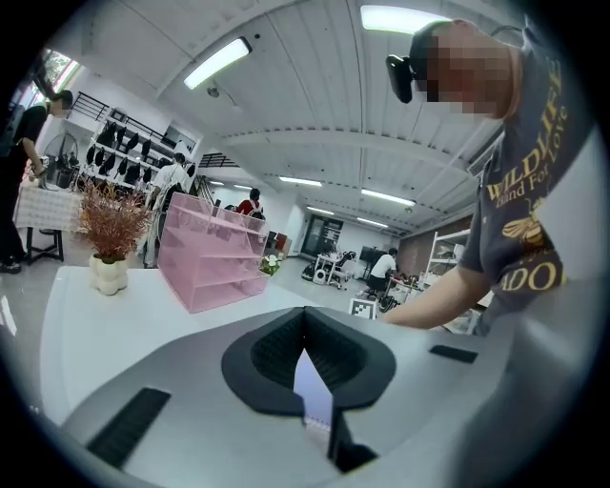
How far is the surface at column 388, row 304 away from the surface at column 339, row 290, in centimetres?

128.7 centimetres

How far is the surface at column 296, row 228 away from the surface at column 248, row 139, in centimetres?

352.2 centimetres

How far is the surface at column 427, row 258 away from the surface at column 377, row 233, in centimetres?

210.1 centimetres

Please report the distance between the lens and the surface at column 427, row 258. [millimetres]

3531 millimetres

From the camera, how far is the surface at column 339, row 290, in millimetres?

3708 millimetres

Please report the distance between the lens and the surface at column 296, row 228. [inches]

218.6 inches

